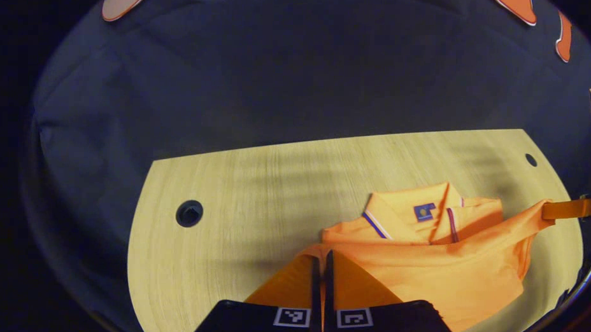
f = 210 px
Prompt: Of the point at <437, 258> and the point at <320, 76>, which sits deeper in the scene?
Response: the point at <320, 76>

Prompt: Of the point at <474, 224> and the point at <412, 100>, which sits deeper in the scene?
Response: the point at <412, 100>

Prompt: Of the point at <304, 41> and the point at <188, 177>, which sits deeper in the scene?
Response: the point at <188, 177>

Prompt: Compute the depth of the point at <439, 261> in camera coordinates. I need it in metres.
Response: approx. 0.185 m

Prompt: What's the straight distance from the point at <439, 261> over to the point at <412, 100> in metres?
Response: approx. 0.295 m

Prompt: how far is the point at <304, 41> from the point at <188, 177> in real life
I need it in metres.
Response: approx. 0.352 m

